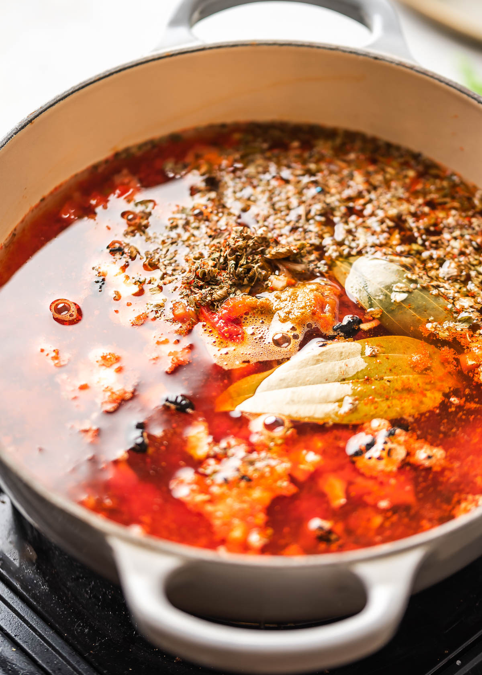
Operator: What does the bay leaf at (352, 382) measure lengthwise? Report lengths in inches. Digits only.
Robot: 3.0
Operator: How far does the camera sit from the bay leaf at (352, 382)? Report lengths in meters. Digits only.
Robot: 0.304
